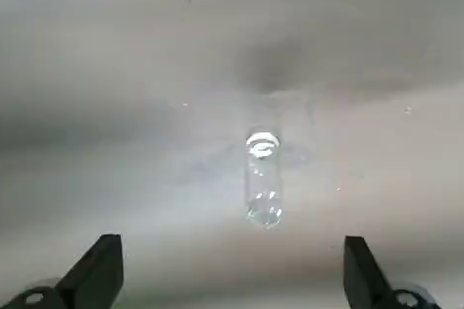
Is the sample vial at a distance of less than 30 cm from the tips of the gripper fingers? Yes
